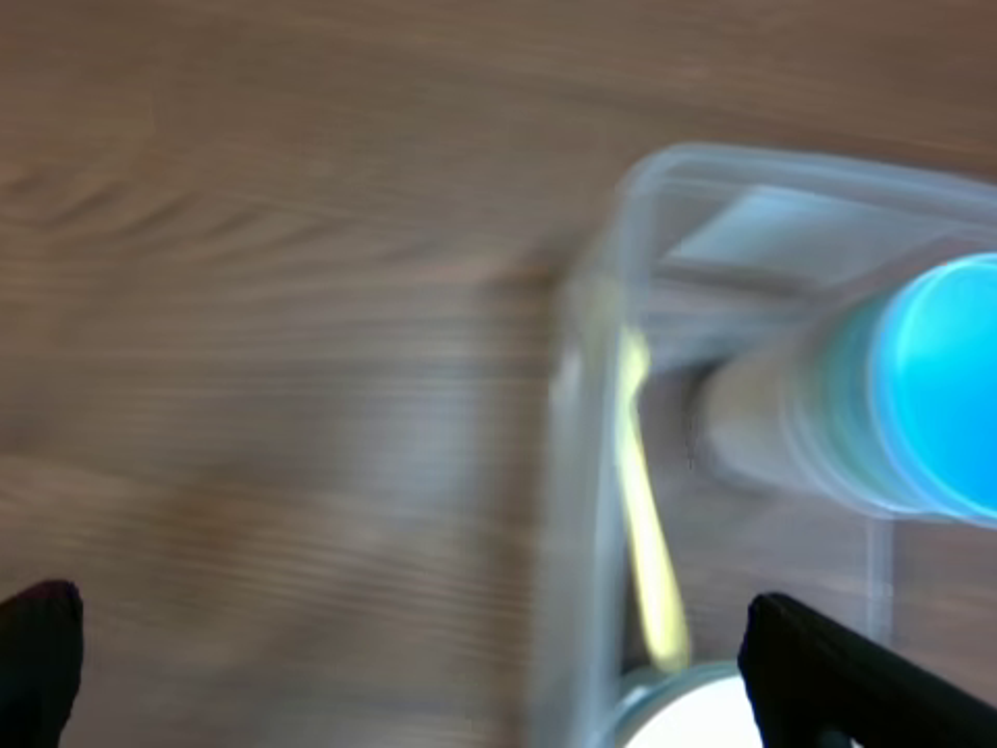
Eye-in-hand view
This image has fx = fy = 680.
the depth at the container at column 755, row 237 in inches? Roughly is fine. Digits only.
11
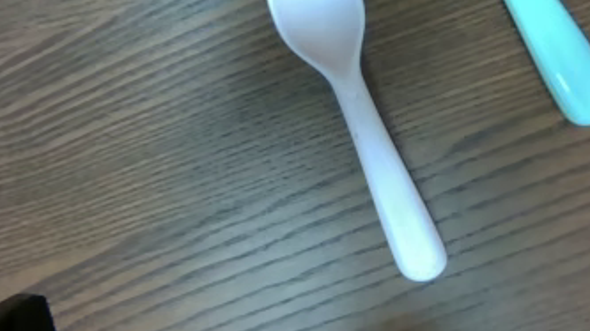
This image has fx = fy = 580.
the depth at the white spoon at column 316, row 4 in inches? Roughly is fine. Digits only.
8
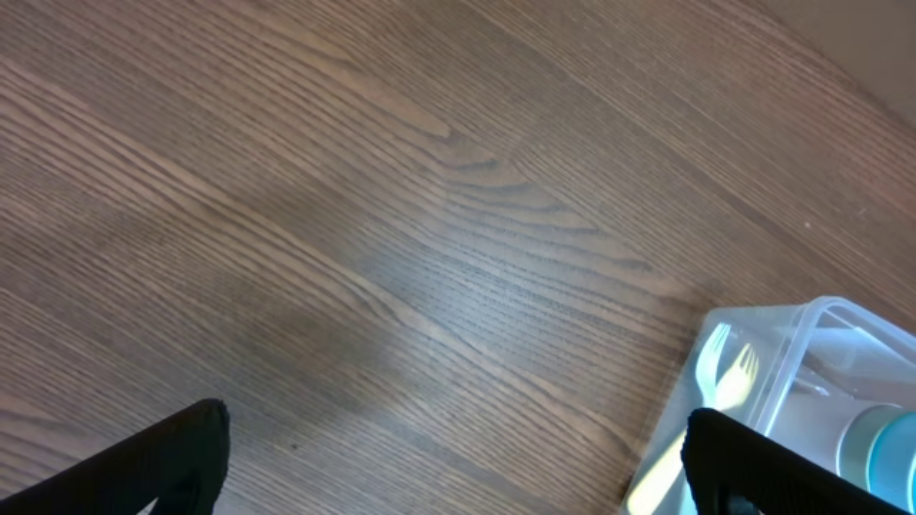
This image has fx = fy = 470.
the depth at the container at column 835, row 366 in inches? Roughly is fine. Digits only.
14
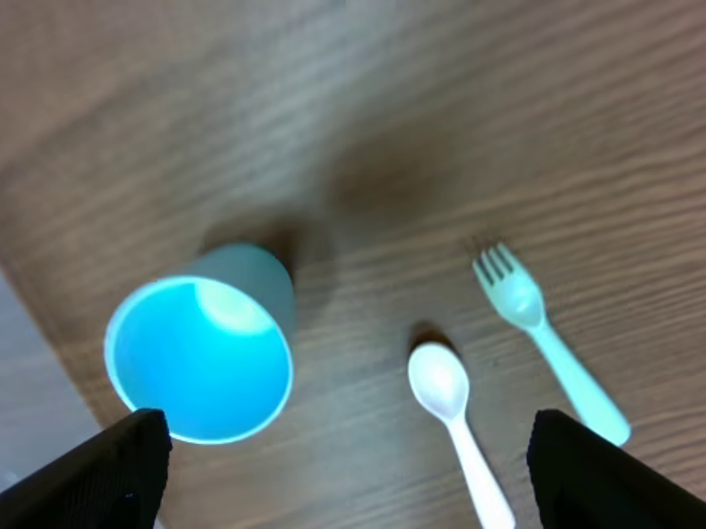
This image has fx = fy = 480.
the depth at the white spoon at column 439, row 379 in inches? Roughly is fine. Digits only.
11
